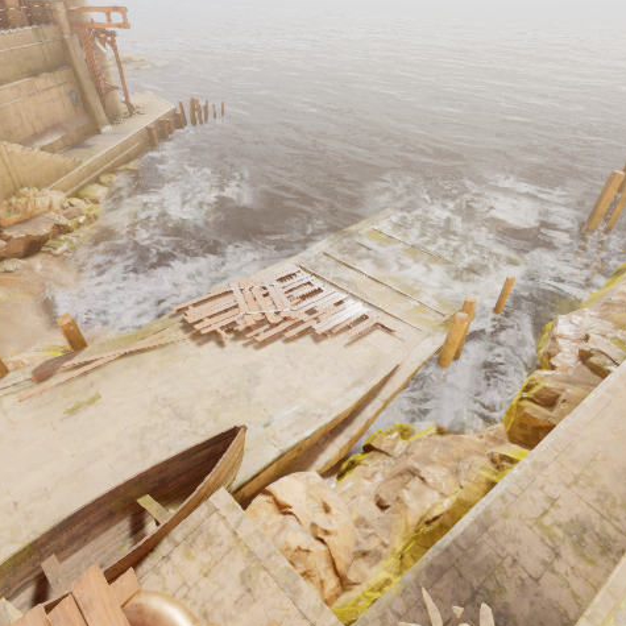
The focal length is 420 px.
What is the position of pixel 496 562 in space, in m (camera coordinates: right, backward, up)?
(2.64, -6.53, -3.55)

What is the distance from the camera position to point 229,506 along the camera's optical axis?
23.2 ft

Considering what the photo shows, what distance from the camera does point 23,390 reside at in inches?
393

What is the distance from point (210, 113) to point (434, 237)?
27375mm

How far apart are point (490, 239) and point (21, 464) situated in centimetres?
1866

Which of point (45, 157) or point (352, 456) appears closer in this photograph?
point (352, 456)

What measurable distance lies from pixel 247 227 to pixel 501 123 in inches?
1041

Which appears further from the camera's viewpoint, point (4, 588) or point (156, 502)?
point (156, 502)

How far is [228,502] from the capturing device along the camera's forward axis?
7115 mm

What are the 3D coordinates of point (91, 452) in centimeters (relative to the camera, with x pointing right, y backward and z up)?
(-458, -897, -284)

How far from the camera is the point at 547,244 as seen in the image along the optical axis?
20118 millimetres

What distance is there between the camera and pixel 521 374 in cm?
1336

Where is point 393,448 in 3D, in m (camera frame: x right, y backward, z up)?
(1.93, -10.58, -3.21)

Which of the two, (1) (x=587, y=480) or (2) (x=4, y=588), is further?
(1) (x=587, y=480)

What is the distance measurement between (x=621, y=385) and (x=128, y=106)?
102 ft

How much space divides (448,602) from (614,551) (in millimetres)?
2678

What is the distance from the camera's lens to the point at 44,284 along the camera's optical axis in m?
16.1

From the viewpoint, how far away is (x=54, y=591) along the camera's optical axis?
21.1 ft

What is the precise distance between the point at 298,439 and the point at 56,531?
15.6ft

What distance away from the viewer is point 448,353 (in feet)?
40.4

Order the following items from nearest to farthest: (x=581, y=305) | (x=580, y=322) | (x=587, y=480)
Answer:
1. (x=587, y=480)
2. (x=580, y=322)
3. (x=581, y=305)

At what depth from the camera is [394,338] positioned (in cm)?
1360

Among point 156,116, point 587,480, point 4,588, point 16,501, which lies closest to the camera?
point 4,588
